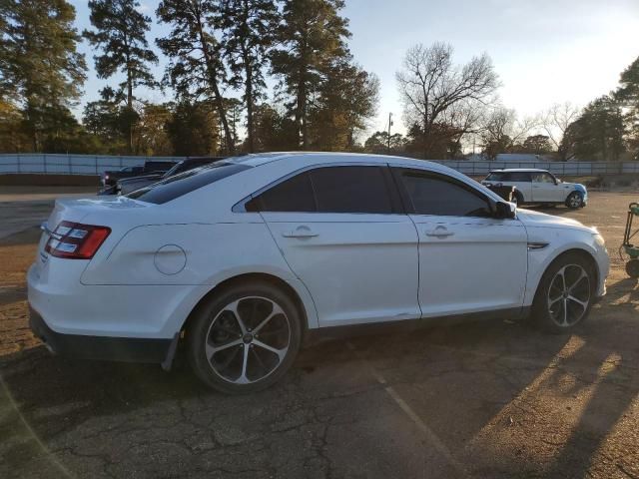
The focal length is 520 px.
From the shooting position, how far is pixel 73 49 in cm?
4616

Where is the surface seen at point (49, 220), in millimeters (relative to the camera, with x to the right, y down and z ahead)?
(-1925, -139, 3736)

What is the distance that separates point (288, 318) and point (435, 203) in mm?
1581

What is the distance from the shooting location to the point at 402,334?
15.9 feet

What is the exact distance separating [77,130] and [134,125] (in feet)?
15.6

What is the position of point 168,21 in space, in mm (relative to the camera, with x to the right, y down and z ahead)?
(-11337, -16351, 39281)

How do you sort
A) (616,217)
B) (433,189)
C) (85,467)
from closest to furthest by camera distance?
(85,467) → (433,189) → (616,217)

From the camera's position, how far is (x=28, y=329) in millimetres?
4734

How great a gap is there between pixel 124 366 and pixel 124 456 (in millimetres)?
1226

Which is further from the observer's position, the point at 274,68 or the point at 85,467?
the point at 274,68

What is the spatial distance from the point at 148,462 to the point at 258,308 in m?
1.16

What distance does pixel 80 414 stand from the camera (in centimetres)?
321

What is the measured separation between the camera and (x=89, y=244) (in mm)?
3125

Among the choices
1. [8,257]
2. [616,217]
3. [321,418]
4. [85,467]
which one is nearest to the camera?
[85,467]

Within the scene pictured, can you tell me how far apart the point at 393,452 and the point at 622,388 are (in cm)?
197

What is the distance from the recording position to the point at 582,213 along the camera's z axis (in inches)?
780

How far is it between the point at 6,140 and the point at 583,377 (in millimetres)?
52926

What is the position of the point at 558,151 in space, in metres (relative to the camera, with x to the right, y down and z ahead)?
(36.30, -13.41, 79.56)

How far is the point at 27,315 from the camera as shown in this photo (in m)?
5.14

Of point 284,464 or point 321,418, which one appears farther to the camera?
point 321,418

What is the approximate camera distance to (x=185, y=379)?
3.75 meters

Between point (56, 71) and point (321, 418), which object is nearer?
point (321, 418)

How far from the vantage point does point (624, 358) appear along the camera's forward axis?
4.36m
